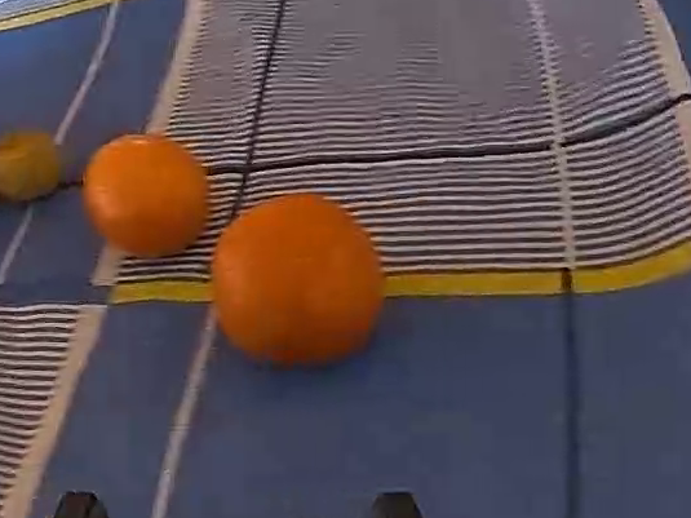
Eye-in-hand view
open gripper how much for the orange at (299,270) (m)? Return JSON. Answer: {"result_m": 0.040}
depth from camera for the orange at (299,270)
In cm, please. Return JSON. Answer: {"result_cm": 17.7}
